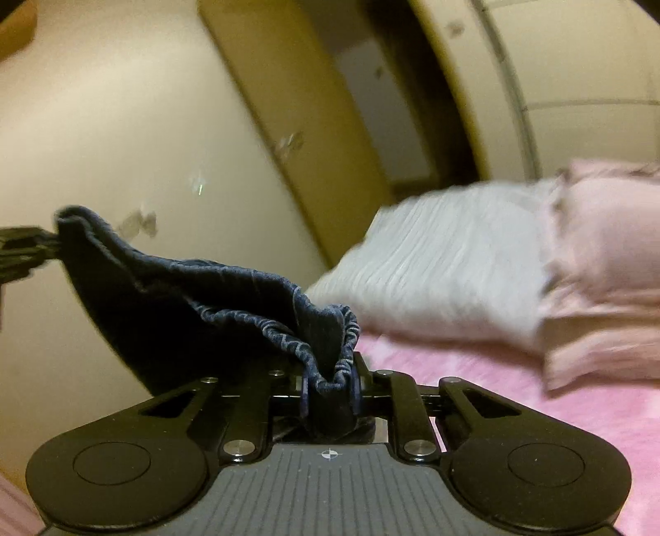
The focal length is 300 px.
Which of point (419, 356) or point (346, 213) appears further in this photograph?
point (346, 213)

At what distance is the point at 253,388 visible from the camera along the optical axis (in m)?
0.084

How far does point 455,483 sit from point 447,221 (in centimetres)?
85.3

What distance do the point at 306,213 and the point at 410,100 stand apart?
153.6cm

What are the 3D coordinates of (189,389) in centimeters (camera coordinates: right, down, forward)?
(-4.0, 3.2, 8.0)

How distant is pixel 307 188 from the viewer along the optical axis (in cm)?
168.4

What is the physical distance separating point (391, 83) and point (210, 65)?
5.269ft

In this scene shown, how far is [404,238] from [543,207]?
1.342 ft

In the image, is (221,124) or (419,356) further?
(221,124)

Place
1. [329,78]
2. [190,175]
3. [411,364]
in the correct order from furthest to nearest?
1. [329,78]
2. [190,175]
3. [411,364]

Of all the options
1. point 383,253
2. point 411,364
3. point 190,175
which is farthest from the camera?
point 190,175

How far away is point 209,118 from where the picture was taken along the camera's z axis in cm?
132.6

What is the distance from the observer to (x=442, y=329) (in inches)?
22.54

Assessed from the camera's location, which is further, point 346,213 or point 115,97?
point 346,213

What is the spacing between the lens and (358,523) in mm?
37

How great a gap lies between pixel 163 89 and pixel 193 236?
0.784 metres

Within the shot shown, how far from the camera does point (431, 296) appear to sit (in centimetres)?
57.6

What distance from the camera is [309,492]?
4.5 cm

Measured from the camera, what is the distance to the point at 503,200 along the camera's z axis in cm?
75.1

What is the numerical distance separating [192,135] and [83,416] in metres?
1.408

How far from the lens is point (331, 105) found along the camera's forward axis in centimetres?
171.3

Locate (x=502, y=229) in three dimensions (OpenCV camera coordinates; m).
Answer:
(0.431, -0.130, 0.641)

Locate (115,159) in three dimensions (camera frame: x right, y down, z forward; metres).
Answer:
(-0.913, -0.537, 1.016)
